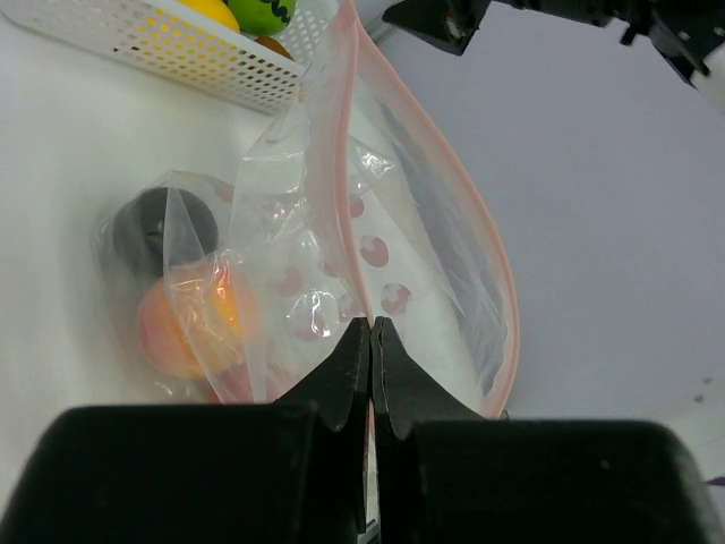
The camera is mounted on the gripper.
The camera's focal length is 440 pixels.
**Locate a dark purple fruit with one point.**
(160,232)

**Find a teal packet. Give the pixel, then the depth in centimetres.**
Not in this picture.

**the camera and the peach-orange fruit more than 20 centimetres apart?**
Yes.

